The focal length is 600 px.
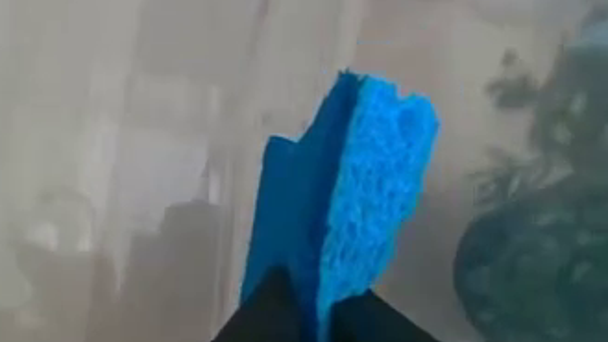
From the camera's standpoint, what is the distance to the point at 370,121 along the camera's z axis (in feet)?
0.319

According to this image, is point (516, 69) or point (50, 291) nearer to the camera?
point (50, 291)

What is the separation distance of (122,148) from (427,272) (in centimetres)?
13.5

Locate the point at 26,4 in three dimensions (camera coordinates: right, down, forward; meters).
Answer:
(-0.103, -0.062, 0.215)

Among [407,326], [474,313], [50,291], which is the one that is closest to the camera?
[407,326]

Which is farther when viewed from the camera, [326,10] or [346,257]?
[326,10]

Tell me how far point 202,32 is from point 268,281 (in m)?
0.165

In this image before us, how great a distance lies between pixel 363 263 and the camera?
9.3cm

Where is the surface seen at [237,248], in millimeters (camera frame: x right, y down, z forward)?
(-26, 30, 228)

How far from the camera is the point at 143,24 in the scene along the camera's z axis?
0.230m

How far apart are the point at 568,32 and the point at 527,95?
43mm

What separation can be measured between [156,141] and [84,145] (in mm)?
27

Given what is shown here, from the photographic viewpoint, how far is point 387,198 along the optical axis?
9.6cm

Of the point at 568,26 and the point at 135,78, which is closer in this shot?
the point at 135,78

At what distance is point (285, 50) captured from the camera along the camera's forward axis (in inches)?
9.87

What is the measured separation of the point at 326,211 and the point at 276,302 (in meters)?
0.016

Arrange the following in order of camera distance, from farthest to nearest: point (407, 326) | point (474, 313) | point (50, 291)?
point (474, 313), point (50, 291), point (407, 326)

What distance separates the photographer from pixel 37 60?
21.3cm

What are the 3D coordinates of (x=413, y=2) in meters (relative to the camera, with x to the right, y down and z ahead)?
(0.048, -0.075, 0.278)

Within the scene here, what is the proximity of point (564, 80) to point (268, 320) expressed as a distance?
3.72 inches

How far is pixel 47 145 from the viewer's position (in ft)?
0.685

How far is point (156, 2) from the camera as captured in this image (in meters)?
0.234

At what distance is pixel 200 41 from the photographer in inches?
9.36
